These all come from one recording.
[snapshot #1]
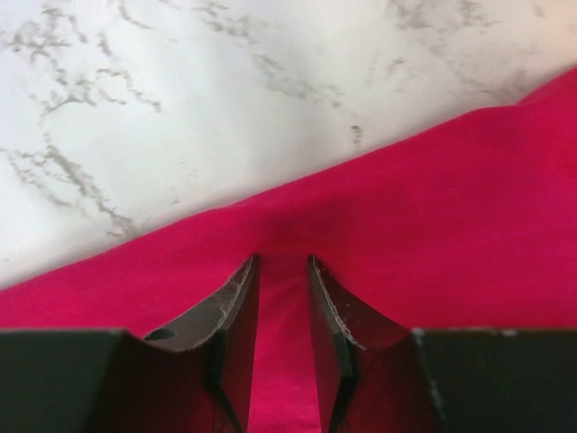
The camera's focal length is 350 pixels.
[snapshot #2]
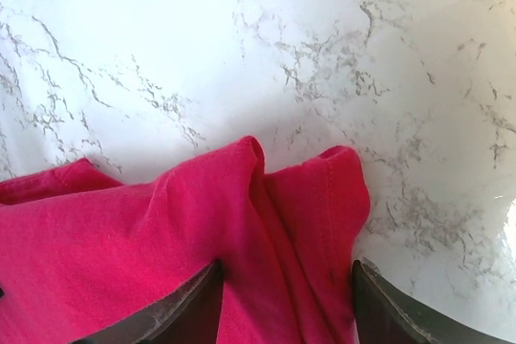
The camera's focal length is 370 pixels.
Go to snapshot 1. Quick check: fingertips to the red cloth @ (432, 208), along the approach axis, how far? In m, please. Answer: 0.011 meters.
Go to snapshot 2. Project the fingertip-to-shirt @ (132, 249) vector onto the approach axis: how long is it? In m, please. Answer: 0.011 meters.
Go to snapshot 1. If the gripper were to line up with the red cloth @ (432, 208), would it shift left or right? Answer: Right.
